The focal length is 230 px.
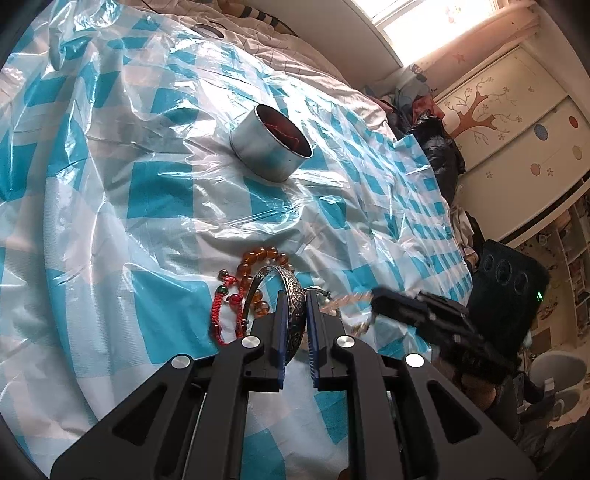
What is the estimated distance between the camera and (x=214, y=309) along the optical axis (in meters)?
0.138

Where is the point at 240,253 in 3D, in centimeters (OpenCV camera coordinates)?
(-4.3, 1.0, 18.4)

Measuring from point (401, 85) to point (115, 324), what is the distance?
1.607 m

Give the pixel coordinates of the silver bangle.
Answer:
(291, 291)

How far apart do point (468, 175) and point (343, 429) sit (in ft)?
5.758

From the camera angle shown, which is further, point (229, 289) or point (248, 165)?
point (248, 165)

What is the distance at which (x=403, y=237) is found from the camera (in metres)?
0.468

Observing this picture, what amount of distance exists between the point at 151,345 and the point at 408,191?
2.757 ft

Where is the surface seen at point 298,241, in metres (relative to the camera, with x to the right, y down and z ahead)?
(0.005, 0.001, 0.228)

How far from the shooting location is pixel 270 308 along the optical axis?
17.7 centimetres

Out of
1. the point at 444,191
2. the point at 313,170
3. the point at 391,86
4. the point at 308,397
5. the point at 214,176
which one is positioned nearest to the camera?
the point at 308,397

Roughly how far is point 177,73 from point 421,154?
38.19 inches

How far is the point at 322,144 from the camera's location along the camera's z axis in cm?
39.6

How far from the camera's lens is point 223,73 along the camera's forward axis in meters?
0.322

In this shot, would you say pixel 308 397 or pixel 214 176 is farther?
pixel 214 176

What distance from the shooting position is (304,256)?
8.98 inches

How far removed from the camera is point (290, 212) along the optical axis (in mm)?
242

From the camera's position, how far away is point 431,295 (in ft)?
0.627
